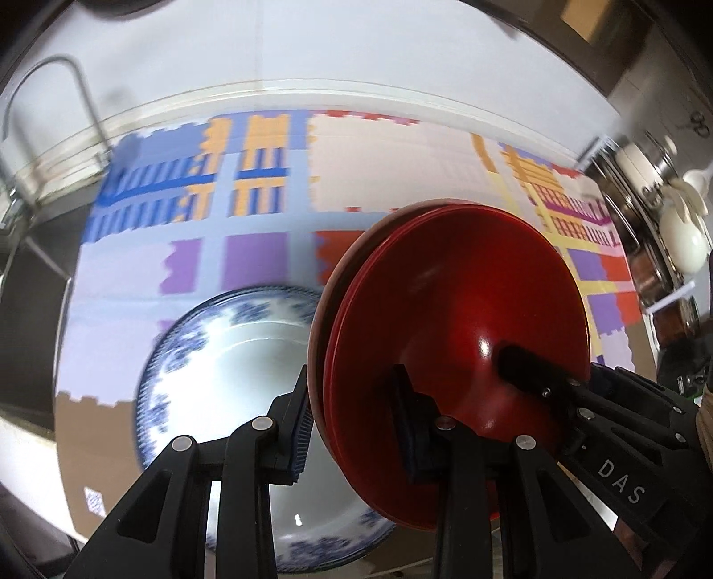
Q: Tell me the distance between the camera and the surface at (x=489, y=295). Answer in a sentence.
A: The camera depth at the surface at (x=489, y=295) is 12.8 cm.
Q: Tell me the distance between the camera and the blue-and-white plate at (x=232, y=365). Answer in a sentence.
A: The camera depth at the blue-and-white plate at (x=232, y=365) is 19.2 cm.
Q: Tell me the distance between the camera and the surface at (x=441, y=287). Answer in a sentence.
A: The camera depth at the surface at (x=441, y=287) is 12.7 cm.
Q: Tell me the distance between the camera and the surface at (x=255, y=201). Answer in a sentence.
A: The camera depth at the surface at (x=255, y=201) is 26.4 cm.
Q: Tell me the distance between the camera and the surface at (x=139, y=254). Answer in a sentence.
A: The camera depth at the surface at (x=139, y=254) is 21.8 cm.
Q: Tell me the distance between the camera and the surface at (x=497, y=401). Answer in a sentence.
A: The camera depth at the surface at (x=497, y=401) is 12.8 cm.
